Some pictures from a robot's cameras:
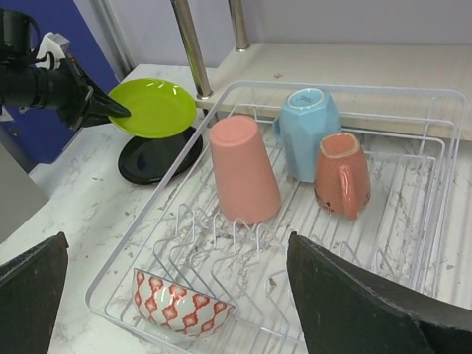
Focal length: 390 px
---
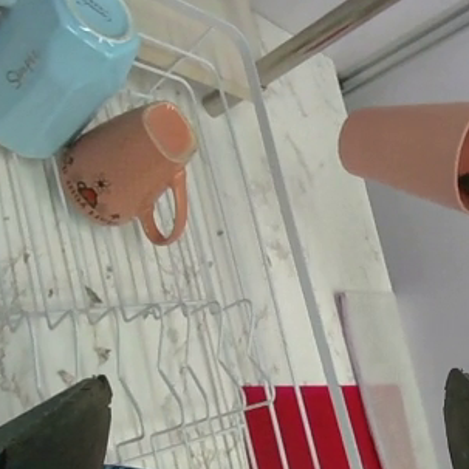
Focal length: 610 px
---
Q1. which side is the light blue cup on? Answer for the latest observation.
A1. Left

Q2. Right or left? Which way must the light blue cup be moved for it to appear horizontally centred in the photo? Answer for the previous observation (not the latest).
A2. Left

